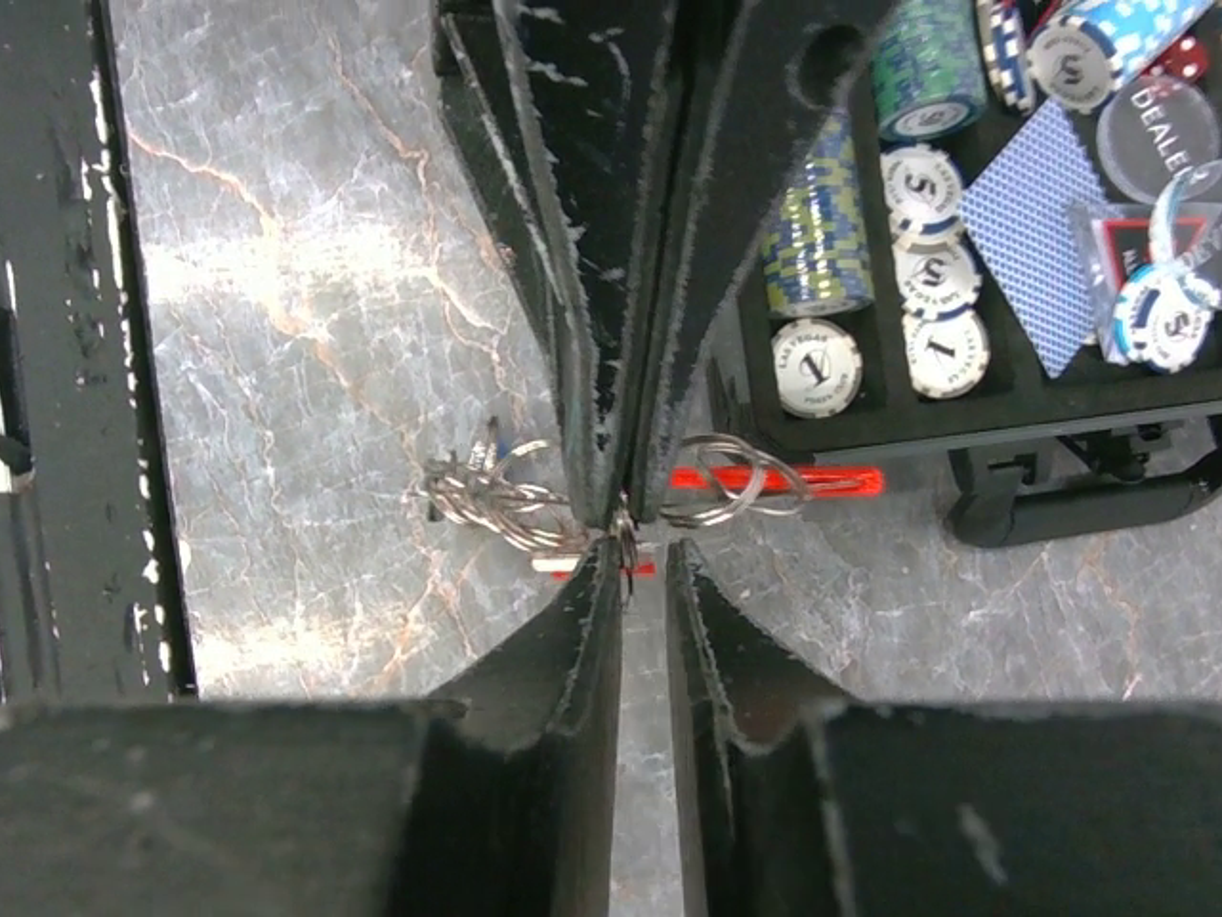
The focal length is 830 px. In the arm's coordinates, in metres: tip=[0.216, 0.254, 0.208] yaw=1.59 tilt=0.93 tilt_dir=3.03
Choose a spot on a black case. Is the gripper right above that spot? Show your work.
Black case: at (1114, 405)
Spot straight below the gripper: (569, 516)
Error right in the image ≈ 0.208 m
Error up in the image ≈ 0.044 m
Image right, in the arm's axes = (cos(yaw), sin(yaw)) = (cos(1.59), sin(1.59)) = (-0.019, 1.000)
Image up, in the arm's axes = (-sin(yaw), cos(yaw)) = (-1.000, -0.019)
Move = error right × image right + error up × image up = 0.208 × (-0.019, 1.000) + 0.044 × (-1.000, -0.019) = (-0.048, 0.207) m
New position = tip + move = (0.216, 0.254) + (-0.048, 0.207) = (0.168, 0.461) m
Length of the move = √((-0.048)² + 0.207²) = 0.212 m
Lined up (within 0.02 m)? 0.212 ≥ 0.02, so no
